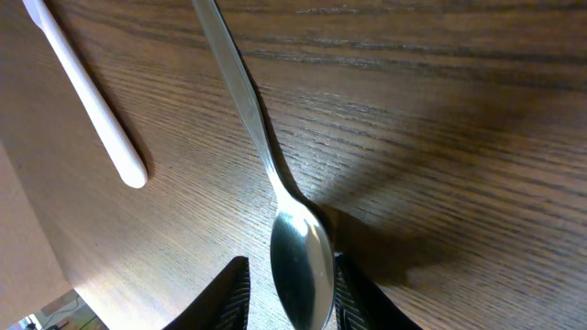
Depth-wise, along the approach, the long metal handle seen at (235, 76) lies in front of the fingers by 2.5cm.
Pointing the fingers straight at the steel spoon seen at (303, 256) calls for a shift of 0.4cm to the right and 0.3cm up.
Along its own axes, the gripper should go toward the long metal handle seen at (235, 76) by 1.8cm to the left and 5.6cm up.
